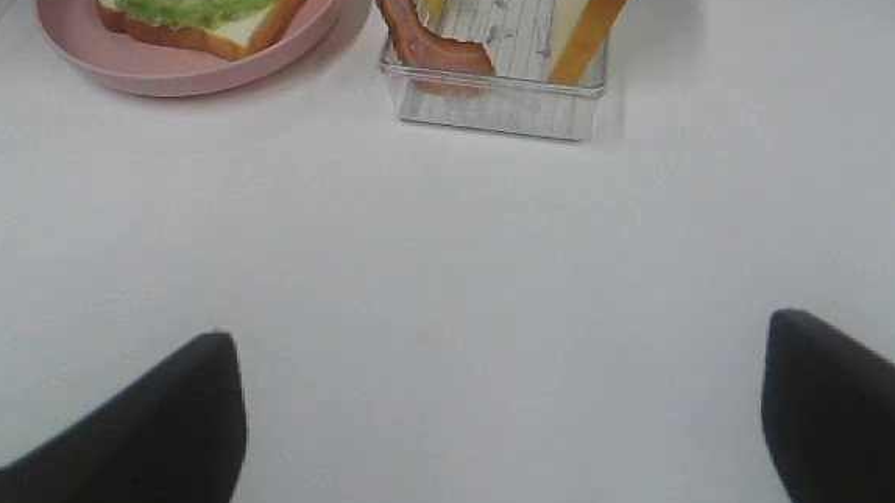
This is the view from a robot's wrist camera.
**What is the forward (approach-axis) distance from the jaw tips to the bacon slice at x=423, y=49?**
36.2 cm.

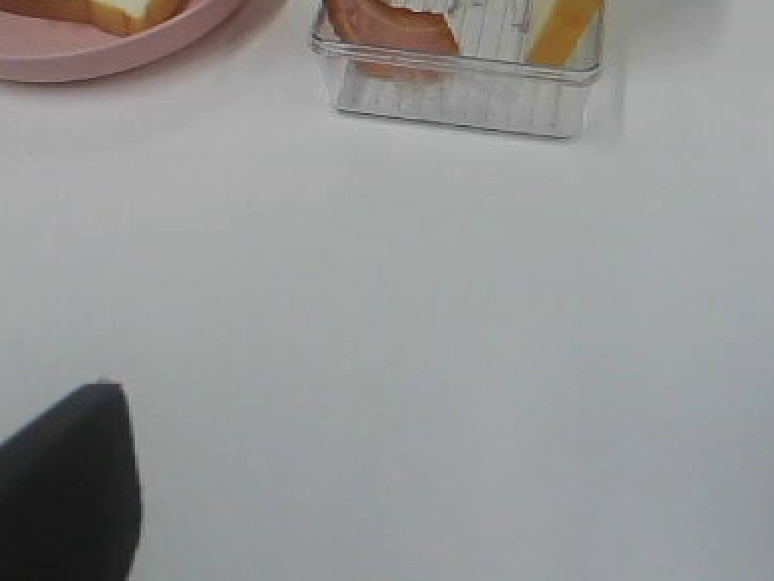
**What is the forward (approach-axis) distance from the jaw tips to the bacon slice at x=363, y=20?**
36.1 cm.

